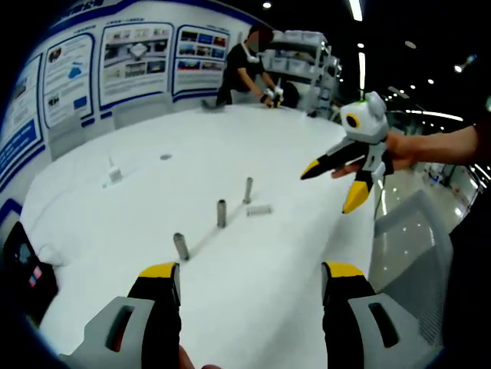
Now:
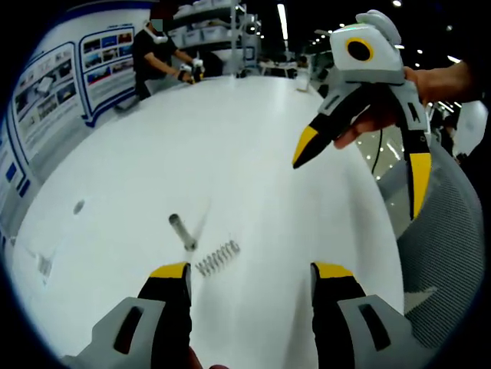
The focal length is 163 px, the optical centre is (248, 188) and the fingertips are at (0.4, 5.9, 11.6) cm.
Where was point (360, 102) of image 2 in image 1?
[354, 153]
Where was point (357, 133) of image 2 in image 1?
[346, 171]
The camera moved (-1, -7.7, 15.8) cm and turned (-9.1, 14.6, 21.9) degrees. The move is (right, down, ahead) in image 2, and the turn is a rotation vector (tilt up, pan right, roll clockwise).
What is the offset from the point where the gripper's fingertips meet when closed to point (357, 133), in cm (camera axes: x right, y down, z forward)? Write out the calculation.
In image 1: (346, 171)
Lens distortion: too large to triangulate
Depth ≈ 15.2 cm
Right of the camera ≈ 12.8 cm
Down from the camera ≈ -6.4 cm
From the fingertips = (right, down, depth) - fingertips = (12.8, -6.4, 15.2) - (0.4, 5.9, 11.6) = (12.4, -12.3, 3.6) cm
Is that point where the fingertips would close? no
